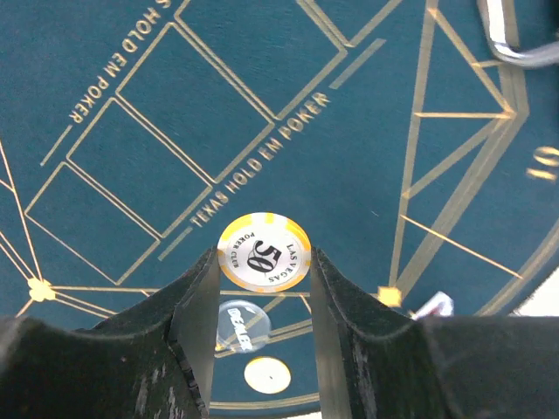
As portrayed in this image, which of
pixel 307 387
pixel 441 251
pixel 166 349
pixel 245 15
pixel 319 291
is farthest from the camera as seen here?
pixel 307 387

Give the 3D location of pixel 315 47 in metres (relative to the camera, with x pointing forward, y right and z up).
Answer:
(0.211, 0.021, 0.102)

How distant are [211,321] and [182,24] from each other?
0.187 m

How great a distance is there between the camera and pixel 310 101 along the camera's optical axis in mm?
223

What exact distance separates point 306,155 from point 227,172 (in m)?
0.057

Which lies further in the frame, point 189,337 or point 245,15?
point 245,15

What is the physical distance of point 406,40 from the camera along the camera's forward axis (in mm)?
207

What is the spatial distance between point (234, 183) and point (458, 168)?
0.157m

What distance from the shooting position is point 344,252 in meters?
0.263

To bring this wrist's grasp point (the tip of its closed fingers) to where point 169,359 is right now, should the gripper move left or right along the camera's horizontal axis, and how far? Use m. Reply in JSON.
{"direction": "left", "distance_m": 0.017}

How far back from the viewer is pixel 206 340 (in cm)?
9.8

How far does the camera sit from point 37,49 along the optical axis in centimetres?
21.8

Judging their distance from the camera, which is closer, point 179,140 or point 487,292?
point 179,140

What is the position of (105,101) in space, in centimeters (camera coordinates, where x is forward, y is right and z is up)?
(22.9, -11.9, 7.4)

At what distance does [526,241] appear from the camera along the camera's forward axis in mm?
254

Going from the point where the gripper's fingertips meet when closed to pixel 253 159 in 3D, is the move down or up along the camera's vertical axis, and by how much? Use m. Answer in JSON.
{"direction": "up", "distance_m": 0.056}

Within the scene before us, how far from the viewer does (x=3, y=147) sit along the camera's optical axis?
0.244m

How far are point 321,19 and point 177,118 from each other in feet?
0.365

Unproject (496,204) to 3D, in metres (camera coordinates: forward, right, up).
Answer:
(0.244, 0.154, 0.005)

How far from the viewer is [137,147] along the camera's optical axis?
0.786 ft

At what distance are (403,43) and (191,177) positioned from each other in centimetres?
16.5

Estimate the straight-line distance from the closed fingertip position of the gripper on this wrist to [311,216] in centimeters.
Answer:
10.8

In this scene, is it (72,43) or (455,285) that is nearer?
(72,43)

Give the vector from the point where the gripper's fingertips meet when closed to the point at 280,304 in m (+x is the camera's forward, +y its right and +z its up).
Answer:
(0.134, 0.005, -0.057)

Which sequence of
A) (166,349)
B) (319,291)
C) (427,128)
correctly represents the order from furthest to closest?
(427,128)
(319,291)
(166,349)

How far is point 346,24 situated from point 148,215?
0.190 meters

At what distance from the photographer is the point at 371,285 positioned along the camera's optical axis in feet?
0.894
